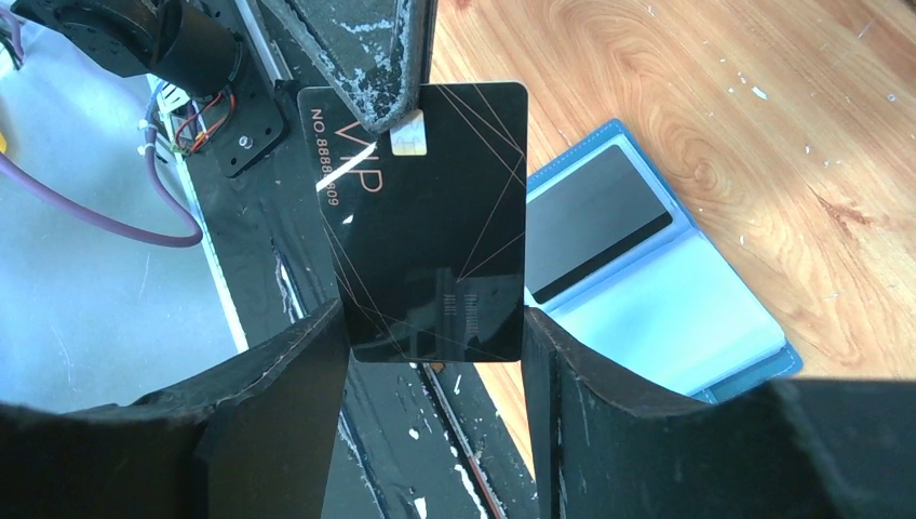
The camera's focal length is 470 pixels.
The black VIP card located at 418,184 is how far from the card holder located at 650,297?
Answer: Going straight from the card holder located at 650,297 to the black VIP card located at 418,184 covers 6.5 in.
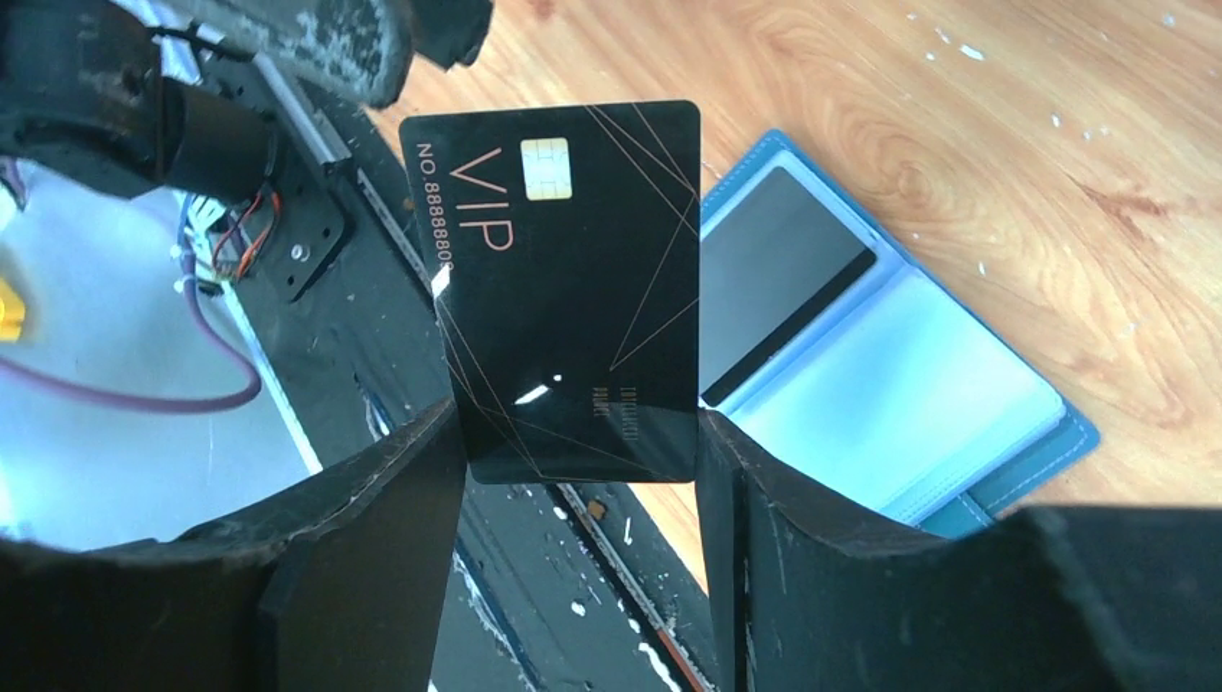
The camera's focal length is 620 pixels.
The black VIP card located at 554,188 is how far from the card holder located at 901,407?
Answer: Going straight from the card holder located at 901,407 to the black VIP card located at 554,188 covers 6.1 in.
